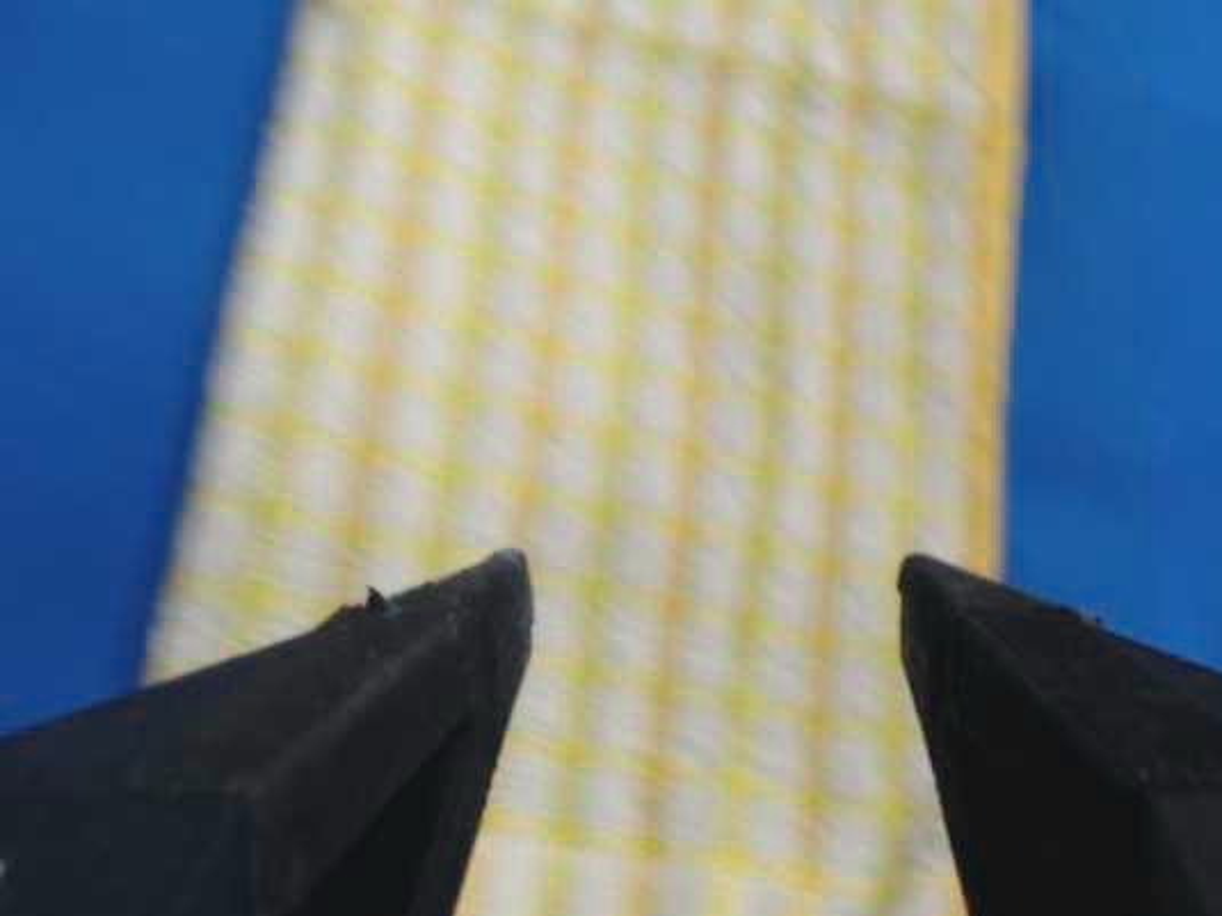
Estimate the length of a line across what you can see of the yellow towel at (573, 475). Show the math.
Physical span: about 13.8 cm
Opposite edges: (199, 454), (1000, 500)
Span in pixels = sqrt((1000 - 199)^2 + (500 - 454)^2) = 802 px
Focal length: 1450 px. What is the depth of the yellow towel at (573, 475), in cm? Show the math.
Distance = focal length * physical span / span in pixels = 1450 * 13.8 / 802 = 25.0 cm
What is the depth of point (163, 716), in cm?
9.2
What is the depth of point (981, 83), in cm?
29.2
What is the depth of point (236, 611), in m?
0.226
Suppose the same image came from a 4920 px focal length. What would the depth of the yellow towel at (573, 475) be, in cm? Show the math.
Distance = focal length * physical span / span in pixels = 4920 * 13.8 / 802 = 84.7 cm
